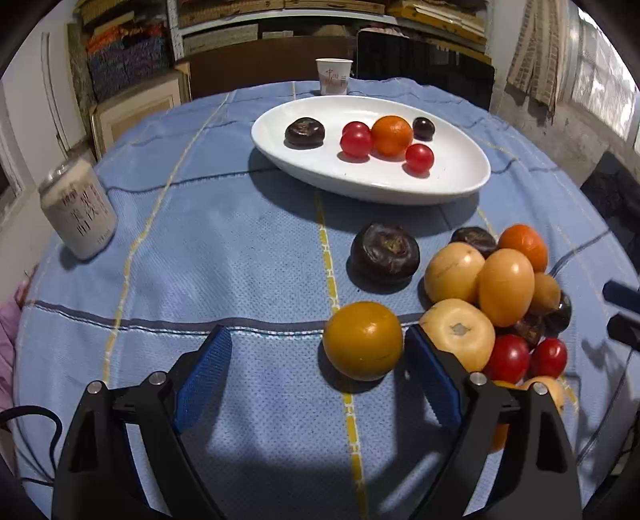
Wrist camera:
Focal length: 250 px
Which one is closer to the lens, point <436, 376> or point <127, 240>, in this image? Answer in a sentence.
For point <436, 376> versus point <127, 240>, closer to the camera is point <436, 376>.
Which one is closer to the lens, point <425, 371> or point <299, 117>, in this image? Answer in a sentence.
For point <425, 371> versus point <299, 117>, closer to the camera is point <425, 371>.
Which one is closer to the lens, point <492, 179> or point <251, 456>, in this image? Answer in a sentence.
For point <492, 179> versus point <251, 456>, closer to the camera is point <251, 456>.
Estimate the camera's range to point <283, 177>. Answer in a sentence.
The distance between the camera and point <283, 177> comes out to 22.1 cm.
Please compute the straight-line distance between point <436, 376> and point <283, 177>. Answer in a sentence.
Going straight from point <436, 376> to point <283, 177> covers 20.4 cm.
